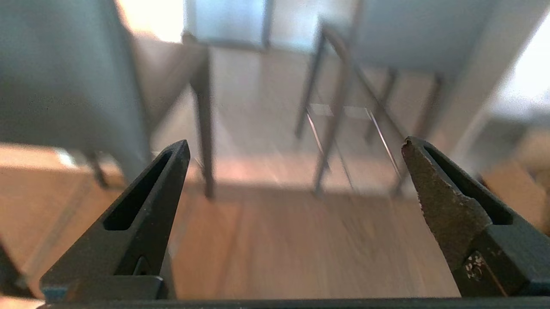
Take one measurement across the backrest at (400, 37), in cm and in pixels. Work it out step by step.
Actual size: about 34.6 cm
Opposite edges: (356, 37), (478, 37)
Size in the image = 478 - 356 = 122 px
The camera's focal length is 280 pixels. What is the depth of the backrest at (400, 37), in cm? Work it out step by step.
Distance = focal length * actual size / size in the image = 280 * 34.6 / 122 = 79.4 cm
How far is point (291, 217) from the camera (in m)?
1.001
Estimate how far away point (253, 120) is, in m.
1.471
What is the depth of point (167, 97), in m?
0.439
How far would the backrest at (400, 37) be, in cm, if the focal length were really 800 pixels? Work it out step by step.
Distance = focal length * actual size / size in the image = 800 * 34.6 / 122 = 226.9 cm
